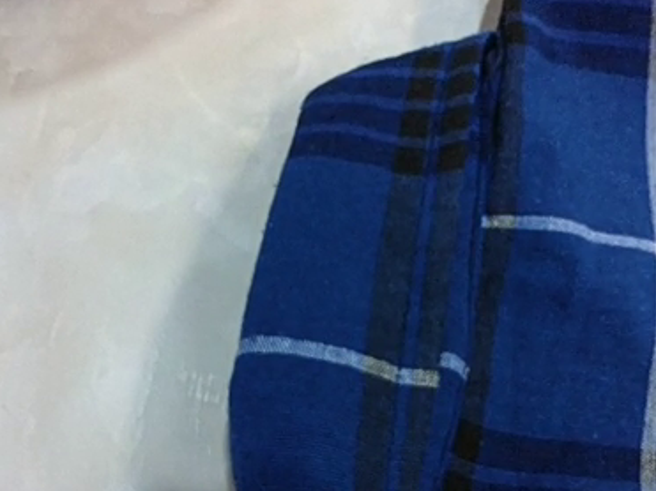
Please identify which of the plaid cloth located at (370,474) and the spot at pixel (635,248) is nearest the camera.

The plaid cloth located at (370,474).

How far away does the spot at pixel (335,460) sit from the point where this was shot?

Roughly 0.092 m.

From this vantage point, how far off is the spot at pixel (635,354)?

Roughly 0.108 m.

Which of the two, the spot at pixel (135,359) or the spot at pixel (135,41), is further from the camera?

The spot at pixel (135,41).

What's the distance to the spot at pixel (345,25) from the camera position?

Roughly 0.156 m.

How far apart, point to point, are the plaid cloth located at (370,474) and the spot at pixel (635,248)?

Roughly 0.075 m.

